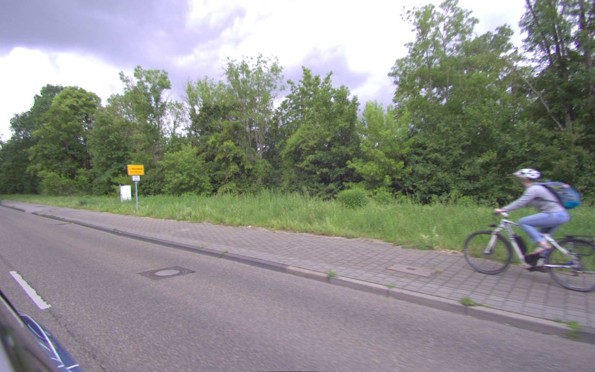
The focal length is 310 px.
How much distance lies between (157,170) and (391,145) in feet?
101

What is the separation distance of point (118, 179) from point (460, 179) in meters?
43.6

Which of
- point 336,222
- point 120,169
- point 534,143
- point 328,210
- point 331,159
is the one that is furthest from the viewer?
point 120,169

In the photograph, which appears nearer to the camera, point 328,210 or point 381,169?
point 328,210

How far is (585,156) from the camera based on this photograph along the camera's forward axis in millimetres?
16826

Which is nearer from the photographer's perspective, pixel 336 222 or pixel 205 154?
pixel 336 222

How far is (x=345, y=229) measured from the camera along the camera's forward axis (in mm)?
8950

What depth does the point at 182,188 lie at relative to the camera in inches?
1395

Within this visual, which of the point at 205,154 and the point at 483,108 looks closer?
the point at 483,108

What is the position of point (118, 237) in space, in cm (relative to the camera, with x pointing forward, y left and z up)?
(1057, 597, -175)

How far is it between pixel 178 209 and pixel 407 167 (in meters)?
15.9

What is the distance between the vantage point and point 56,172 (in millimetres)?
61957

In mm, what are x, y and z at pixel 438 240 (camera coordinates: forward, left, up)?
(6961, -3288, -1222)

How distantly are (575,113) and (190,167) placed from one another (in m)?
32.0

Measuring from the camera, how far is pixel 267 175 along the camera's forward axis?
3524 cm

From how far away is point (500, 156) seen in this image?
20.0 m

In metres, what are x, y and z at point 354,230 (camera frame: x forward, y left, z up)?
(8.59, -1.71, -1.23)

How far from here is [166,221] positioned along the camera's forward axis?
542 inches

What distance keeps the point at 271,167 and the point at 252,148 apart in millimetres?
6946

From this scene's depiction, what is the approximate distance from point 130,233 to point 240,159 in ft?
78.3

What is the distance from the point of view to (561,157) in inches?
695

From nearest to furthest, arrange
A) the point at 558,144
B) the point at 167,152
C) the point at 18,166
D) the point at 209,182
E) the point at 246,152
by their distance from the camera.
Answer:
1. the point at 558,144
2. the point at 246,152
3. the point at 209,182
4. the point at 167,152
5. the point at 18,166

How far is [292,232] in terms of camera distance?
9398 millimetres
